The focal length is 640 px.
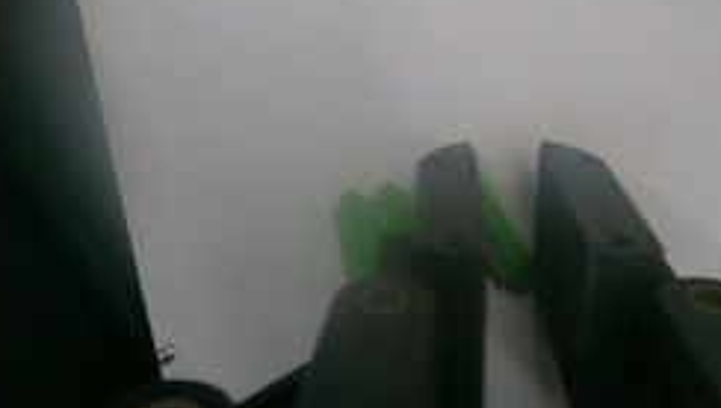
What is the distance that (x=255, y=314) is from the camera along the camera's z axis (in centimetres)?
12.0

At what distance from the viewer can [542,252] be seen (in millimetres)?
88

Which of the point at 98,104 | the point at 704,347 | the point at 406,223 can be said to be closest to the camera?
the point at 704,347

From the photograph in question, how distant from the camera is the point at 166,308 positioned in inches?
4.90

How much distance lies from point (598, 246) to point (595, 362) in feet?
0.047

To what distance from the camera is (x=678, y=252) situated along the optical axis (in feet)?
0.336

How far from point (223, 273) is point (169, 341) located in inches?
0.60

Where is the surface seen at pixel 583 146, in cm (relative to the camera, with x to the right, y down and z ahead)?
(4.0, -1.0, 11.0)

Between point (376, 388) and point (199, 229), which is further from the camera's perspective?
point (199, 229)

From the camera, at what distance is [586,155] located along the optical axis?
0.089 metres

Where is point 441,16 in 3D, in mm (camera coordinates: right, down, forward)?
(16, -36, 122)

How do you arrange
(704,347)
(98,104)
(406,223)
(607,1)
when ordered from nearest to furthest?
(704,347)
(406,223)
(607,1)
(98,104)

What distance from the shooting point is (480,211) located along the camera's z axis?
82mm

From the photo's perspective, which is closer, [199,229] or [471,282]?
[471,282]

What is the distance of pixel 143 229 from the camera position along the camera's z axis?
0.129 meters

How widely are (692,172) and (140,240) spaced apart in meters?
0.102

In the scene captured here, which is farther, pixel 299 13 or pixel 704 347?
pixel 299 13

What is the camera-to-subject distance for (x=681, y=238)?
103 mm

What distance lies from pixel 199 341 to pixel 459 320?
0.061 metres

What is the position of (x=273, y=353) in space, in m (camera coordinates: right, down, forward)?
(-0.015, 0.026, 0.117)

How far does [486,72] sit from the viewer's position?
0.385 feet

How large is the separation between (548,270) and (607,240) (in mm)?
16

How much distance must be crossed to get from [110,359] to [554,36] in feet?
0.353
